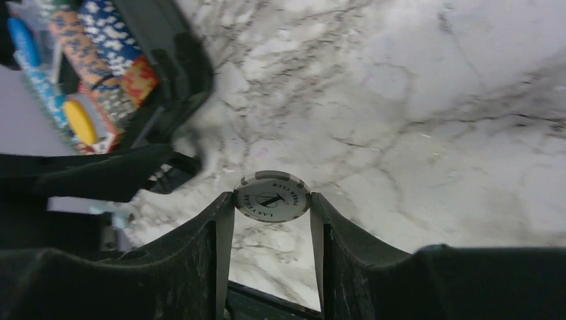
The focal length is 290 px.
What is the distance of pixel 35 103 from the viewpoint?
59.4 centimetres

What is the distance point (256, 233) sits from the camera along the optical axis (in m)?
0.327

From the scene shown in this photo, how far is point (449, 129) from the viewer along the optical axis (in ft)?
0.529

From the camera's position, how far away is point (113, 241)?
0.737ft

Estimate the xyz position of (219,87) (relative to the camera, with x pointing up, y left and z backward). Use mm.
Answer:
(67, 59, -261)

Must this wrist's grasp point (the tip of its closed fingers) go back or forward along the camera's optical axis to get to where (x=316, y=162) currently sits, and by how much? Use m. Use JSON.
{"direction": "forward", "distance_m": 0.080}

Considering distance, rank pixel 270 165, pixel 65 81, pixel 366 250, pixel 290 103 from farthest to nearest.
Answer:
pixel 65 81
pixel 270 165
pixel 290 103
pixel 366 250

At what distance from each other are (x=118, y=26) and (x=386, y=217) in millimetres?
247

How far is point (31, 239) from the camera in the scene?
0.607 feet

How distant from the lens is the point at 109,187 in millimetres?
210

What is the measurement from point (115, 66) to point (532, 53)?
26.2 cm

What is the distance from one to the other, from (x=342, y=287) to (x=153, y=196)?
0.457 metres

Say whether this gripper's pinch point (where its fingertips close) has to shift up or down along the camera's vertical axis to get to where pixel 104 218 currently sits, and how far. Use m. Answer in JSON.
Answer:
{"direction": "down", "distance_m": 0.027}

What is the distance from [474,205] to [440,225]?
0.027 m

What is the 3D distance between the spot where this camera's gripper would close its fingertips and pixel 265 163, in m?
0.120

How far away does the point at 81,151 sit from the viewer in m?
0.378

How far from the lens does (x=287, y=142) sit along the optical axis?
0.240 m

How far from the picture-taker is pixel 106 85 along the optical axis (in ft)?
0.838

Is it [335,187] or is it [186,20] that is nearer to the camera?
[335,187]

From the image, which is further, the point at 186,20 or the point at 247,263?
the point at 247,263

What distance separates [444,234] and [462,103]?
8.8cm

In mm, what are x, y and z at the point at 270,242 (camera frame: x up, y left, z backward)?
(-88, 15, -317)

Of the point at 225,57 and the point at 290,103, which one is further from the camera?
the point at 225,57

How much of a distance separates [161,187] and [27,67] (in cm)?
22.4

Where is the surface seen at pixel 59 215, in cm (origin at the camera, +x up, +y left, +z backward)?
(-4.0, 16.5, -20.9)

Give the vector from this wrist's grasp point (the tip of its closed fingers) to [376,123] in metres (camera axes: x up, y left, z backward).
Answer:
(0.044, -0.064, -0.037)

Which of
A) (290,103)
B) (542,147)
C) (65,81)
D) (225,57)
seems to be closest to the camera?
(542,147)
